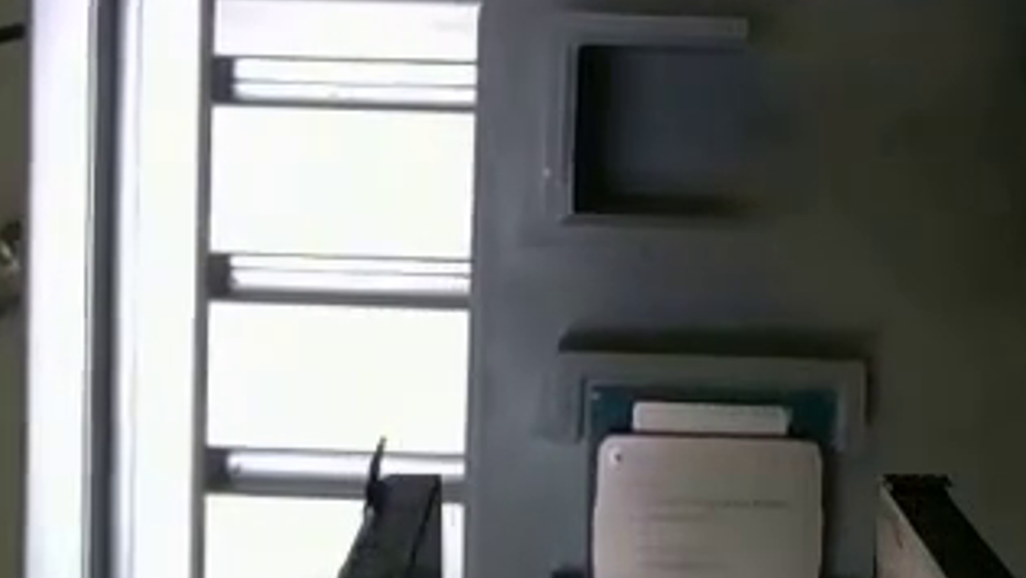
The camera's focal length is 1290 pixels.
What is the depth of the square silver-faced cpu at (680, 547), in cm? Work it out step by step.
Actual span ≈ 4.3 cm
Edges: (592, 547), (823, 547)
Apparent span = 823 - 592 = 231 px
Depth = focal length · actual span / apparent span = 1290 · 4.3 / 231 = 24.0 cm
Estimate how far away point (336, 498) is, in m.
0.260
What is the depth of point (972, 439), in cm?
25.1
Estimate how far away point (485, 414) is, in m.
0.252
